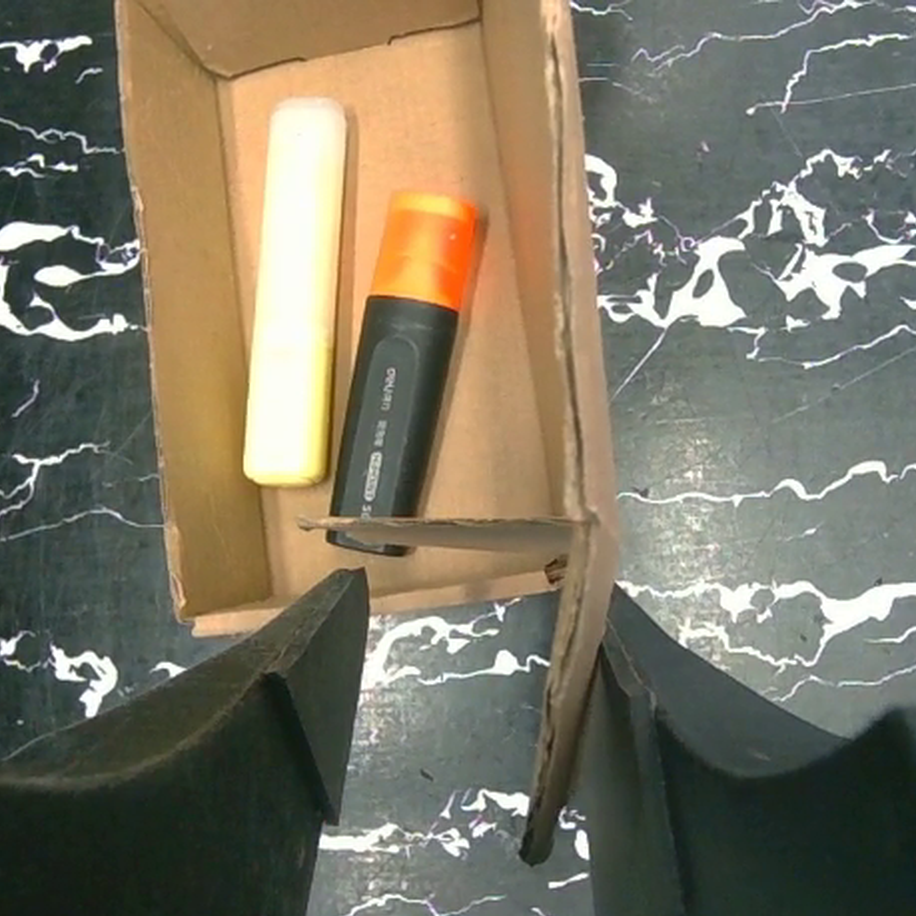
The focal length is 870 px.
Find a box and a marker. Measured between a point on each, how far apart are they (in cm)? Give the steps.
Box: at (452, 70), depth ≈ 27.1 cm
Marker: at (422, 274), depth ≈ 24.5 cm
Gap in the image plane ≈ 7.1 cm
Depth gap = 27.1 − 24.5 = 2.6 cm
Straight-line distance = √(gap in the image plane² + depth gap²) = √(7.1² + 2.6²) = 7.6 cm
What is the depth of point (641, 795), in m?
0.08
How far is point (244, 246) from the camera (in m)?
0.27
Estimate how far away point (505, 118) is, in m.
0.24
